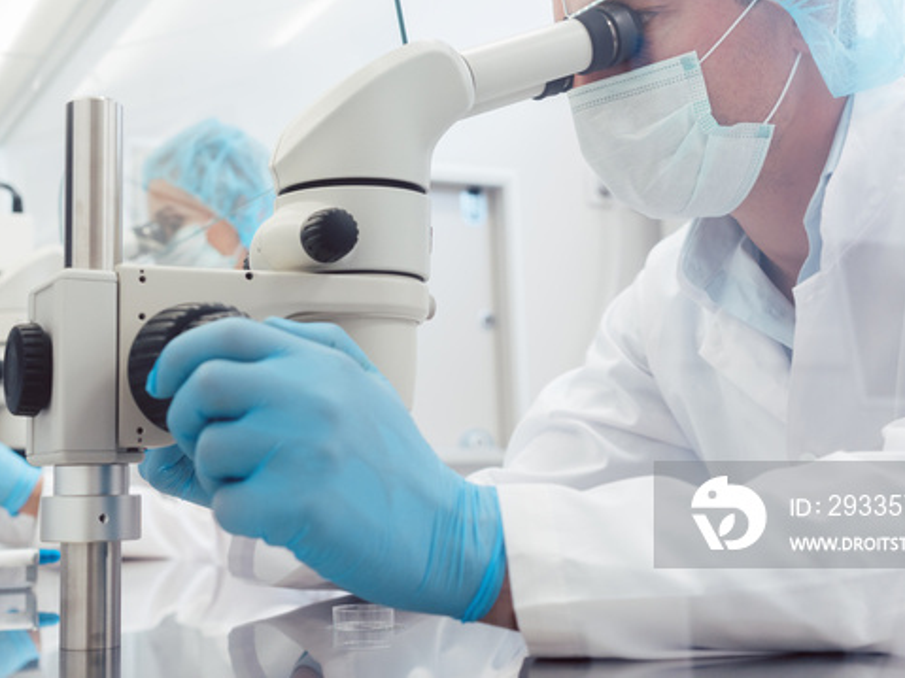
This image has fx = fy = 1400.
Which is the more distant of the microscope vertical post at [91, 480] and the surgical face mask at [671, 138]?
the surgical face mask
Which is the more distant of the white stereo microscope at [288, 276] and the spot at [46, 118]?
the spot at [46, 118]
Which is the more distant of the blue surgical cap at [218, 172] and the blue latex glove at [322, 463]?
the blue surgical cap
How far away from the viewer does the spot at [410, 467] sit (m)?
about 0.690 m
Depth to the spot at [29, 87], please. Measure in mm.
about 2094 mm
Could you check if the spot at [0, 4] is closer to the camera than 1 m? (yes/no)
no
